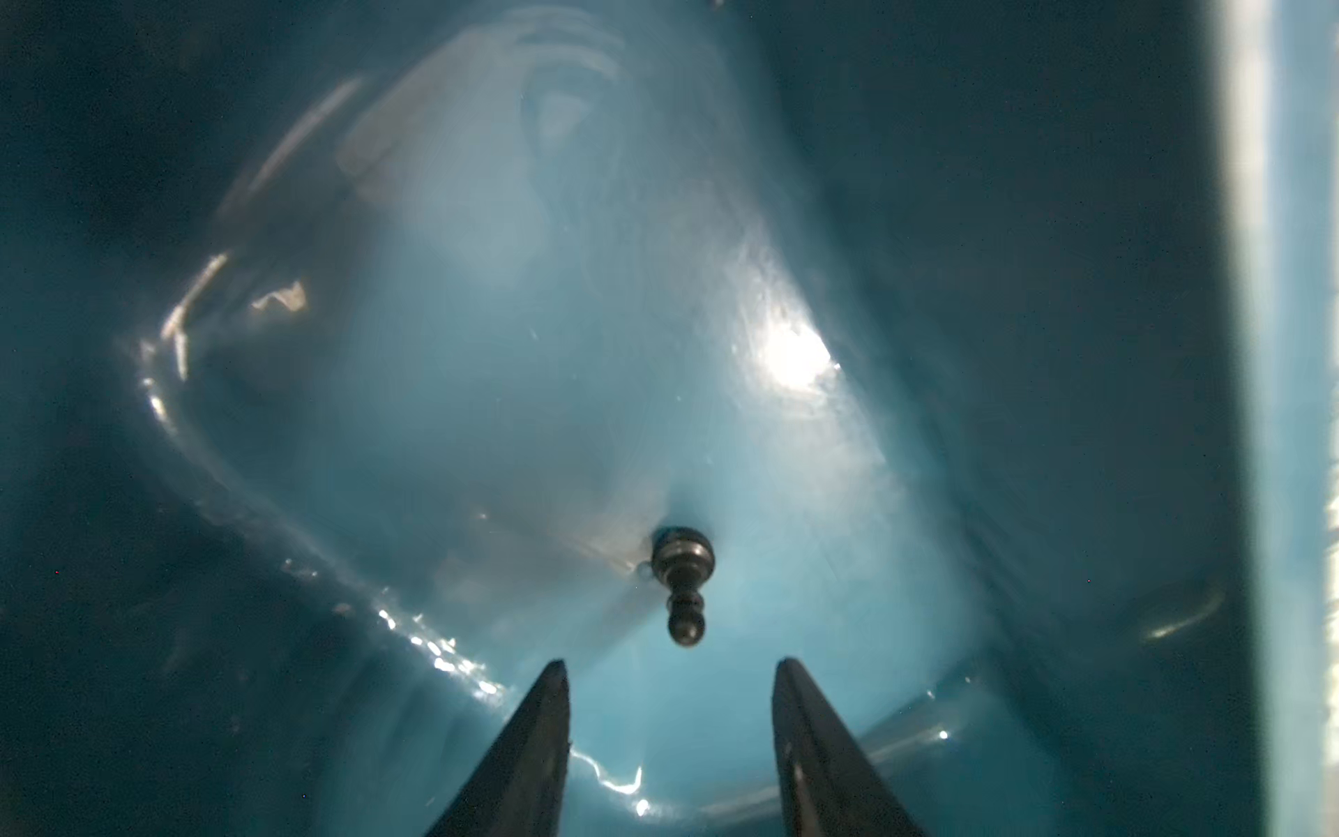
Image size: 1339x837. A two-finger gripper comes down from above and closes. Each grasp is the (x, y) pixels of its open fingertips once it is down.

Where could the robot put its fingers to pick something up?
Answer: [[589, 582], [780, 559]]

